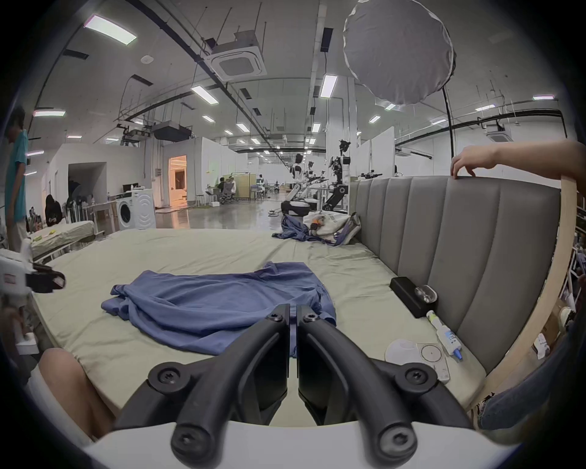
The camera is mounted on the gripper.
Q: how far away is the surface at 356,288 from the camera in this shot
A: Approx. 488 mm
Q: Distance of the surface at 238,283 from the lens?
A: Approx. 498 mm
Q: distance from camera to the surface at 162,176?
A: Approx. 6206 mm
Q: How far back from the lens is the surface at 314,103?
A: Approx. 5606 mm
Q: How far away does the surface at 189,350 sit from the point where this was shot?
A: Approx. 251 mm
